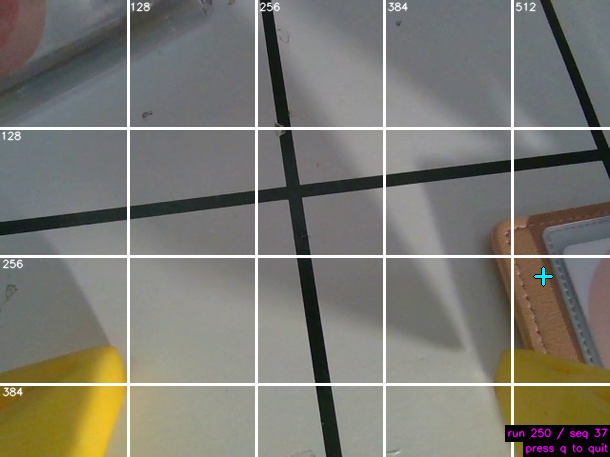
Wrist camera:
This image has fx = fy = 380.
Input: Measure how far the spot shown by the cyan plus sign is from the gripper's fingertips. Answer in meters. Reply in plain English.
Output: 0.069 m.
